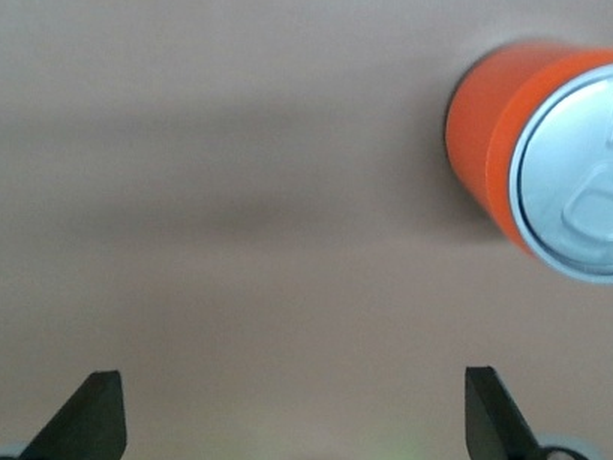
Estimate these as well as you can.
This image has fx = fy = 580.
Q1. How should I move, left or right, to get my gripper in line with the can seen at (594,152)?
A. right
B. left
A1. A.

Q2. how far up or down should you move the gripper, in its own frame, to line up on the can seen at (594,152)?
A. 0.040 meters up
B. 0.040 meters down
A2. A.

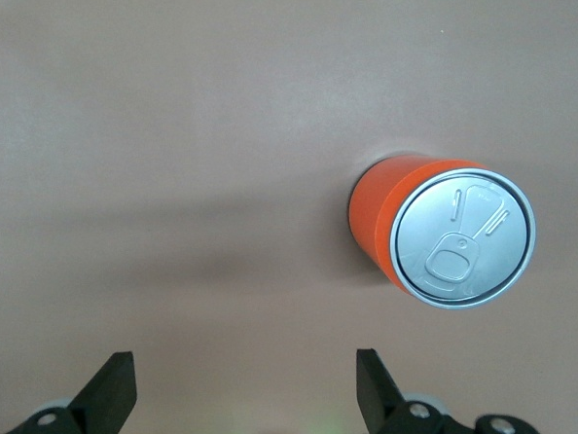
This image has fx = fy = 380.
Q3. How should I move, left or right, to get my gripper in line with the can?
A. right
B. left
A3. A.

Q4. how far up or down should you move the gripper, in its own frame, to line up on the can?
A. 0.021 meters up
B. 0.021 meters down
A4. A.

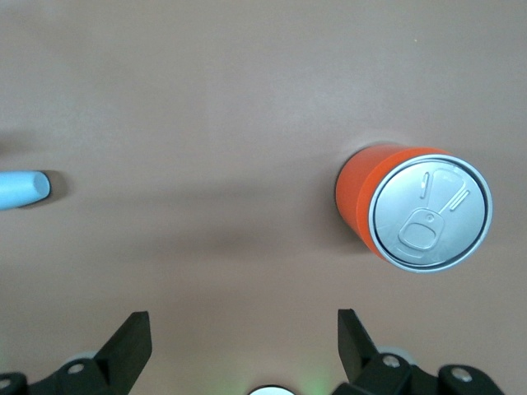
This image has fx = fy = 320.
Q5. How should I move, left or right, to get my gripper in line with the can seen at (416,203)?
A. right
B. left
A5. A.

Q6. how far up or down should you move the gripper, in its own frame, to line up on the can seen at (416,203)?
A. 0.023 meters up
B. 0.023 meters down
A6. A.

